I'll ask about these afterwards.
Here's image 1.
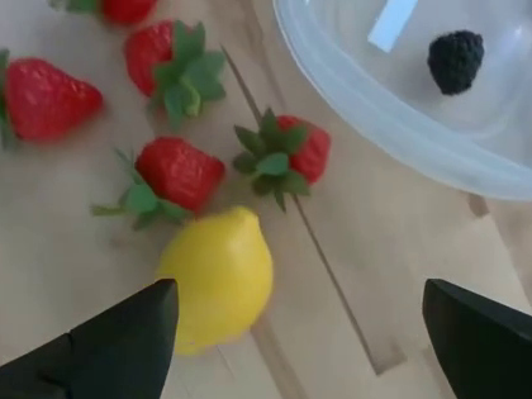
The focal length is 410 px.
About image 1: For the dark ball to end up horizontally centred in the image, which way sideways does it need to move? Left.
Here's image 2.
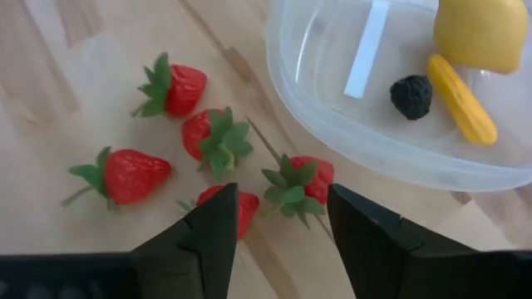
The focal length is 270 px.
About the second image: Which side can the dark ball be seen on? Right.
